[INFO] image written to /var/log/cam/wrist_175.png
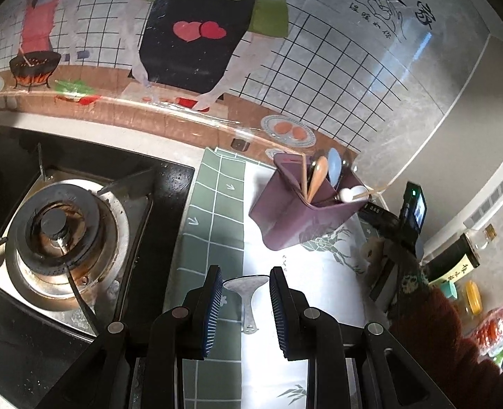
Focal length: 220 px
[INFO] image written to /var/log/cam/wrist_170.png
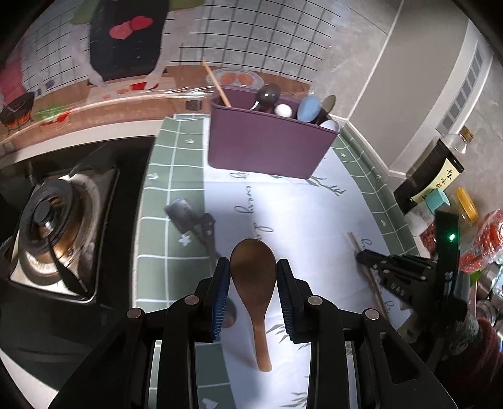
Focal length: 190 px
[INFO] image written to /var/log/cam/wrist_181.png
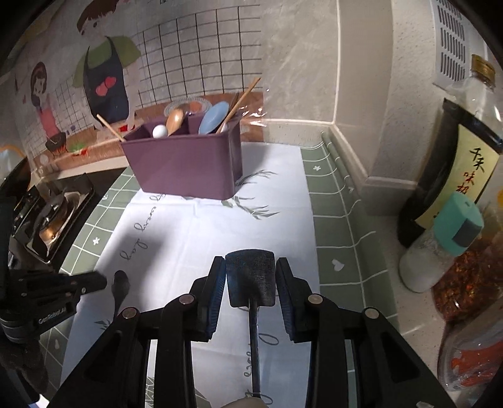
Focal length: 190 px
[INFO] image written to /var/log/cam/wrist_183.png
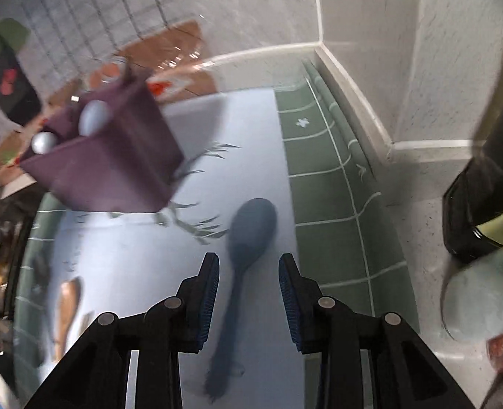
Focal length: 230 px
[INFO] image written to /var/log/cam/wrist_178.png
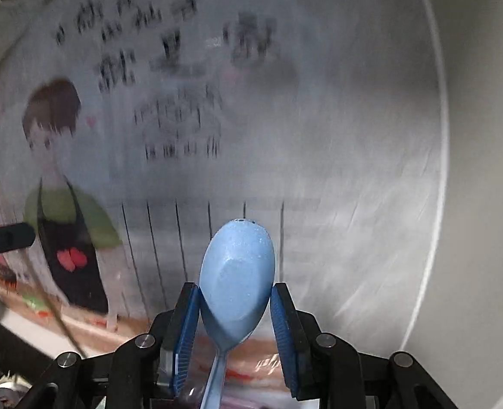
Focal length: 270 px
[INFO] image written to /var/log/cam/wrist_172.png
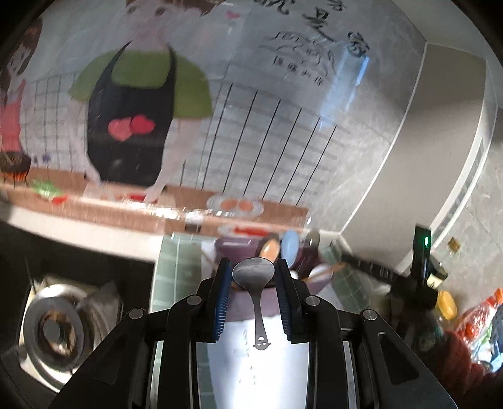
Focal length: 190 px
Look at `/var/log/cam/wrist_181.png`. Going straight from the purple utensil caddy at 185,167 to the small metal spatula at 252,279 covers 19.0 cm.
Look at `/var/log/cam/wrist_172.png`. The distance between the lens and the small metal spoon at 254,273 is 12.8 cm.
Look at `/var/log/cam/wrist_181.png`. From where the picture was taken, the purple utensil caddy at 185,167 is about 24.7 cm away.
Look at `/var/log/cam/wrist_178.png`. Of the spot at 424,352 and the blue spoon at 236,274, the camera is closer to the blue spoon at 236,274.
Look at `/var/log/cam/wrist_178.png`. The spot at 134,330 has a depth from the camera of 38.3 cm.
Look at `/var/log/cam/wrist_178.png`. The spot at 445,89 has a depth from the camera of 20.7 cm.
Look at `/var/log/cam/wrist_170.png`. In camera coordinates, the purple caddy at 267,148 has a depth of 26.3 cm.
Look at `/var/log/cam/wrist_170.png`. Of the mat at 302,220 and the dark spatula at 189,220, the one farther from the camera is the mat.
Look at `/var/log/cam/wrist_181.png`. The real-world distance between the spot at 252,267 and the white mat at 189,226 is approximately 15.4 cm.
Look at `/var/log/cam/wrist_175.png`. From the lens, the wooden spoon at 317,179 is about 29.8 cm away.
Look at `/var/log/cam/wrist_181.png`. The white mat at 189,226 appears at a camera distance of 24.9 cm.
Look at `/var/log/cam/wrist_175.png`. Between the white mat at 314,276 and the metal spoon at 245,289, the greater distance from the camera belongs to the white mat.
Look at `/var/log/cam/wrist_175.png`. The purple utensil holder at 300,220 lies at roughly 25.8 cm from the camera.
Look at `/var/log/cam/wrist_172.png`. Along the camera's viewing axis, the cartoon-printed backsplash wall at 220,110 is 26.5 cm out.
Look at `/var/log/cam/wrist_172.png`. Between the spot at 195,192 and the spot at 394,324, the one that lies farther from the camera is the spot at 195,192.
